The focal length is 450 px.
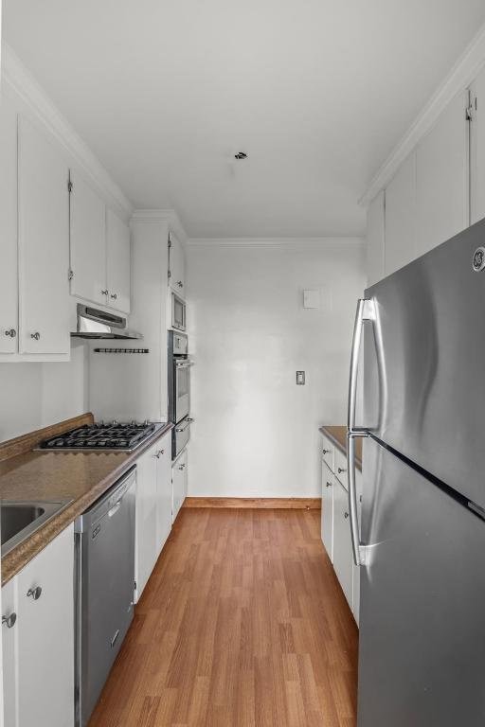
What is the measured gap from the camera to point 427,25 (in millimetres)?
1458

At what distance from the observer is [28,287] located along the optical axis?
1763 millimetres

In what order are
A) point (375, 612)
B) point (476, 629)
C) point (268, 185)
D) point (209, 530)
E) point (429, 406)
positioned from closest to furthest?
point (476, 629)
point (429, 406)
point (375, 612)
point (268, 185)
point (209, 530)

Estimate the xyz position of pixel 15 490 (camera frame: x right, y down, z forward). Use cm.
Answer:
(-83, 47, 164)

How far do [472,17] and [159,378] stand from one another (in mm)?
2548

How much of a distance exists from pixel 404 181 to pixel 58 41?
63.9 inches

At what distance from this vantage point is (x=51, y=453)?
2258mm

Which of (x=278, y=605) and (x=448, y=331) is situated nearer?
(x=448, y=331)

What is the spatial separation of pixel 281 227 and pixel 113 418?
2047mm

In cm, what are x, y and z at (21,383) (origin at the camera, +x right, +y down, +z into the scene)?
(-114, 10, 232)

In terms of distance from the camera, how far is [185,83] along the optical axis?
177cm

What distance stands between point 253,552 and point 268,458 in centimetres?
107

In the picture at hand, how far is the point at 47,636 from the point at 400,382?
4.04 ft

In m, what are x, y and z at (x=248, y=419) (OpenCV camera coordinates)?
(0.06, 0.52, 4.15)

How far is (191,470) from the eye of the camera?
4.14 m

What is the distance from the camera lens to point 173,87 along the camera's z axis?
180 centimetres

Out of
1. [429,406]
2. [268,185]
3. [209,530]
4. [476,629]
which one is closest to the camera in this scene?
[476,629]

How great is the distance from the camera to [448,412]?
821 mm

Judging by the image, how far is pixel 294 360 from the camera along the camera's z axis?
414 cm

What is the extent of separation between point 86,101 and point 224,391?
2672 mm

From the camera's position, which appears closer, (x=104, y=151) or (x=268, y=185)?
(x=104, y=151)

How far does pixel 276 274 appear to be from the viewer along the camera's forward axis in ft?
13.5

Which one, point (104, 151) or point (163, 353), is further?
point (163, 353)
